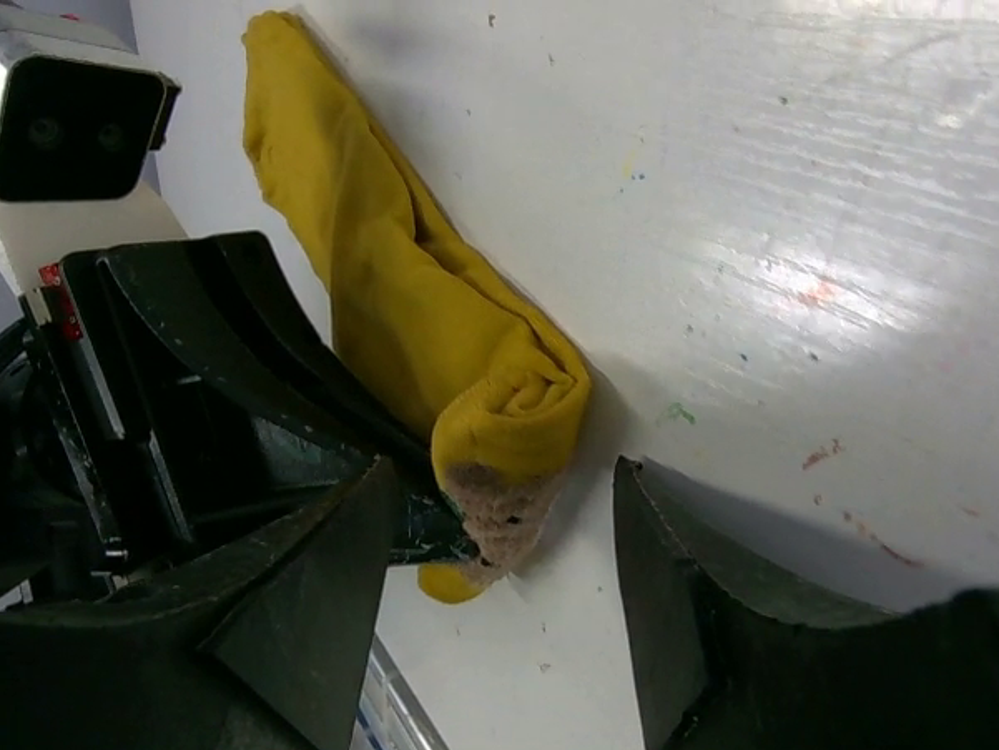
the soft mustard-yellow knit sock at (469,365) lateral position vs fingertips = Left by 0.4 inches.
